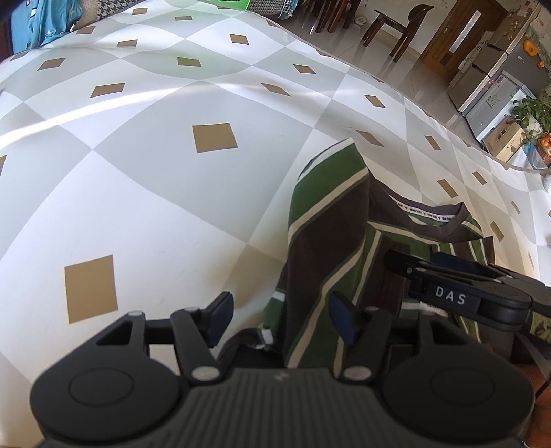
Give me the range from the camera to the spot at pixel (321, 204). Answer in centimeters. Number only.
17.7
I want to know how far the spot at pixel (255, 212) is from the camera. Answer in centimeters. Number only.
21.7
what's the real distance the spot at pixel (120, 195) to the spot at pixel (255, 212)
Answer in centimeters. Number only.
11.7
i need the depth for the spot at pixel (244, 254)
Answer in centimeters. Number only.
19.5
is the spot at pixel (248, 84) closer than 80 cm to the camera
yes
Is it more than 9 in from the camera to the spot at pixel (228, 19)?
yes
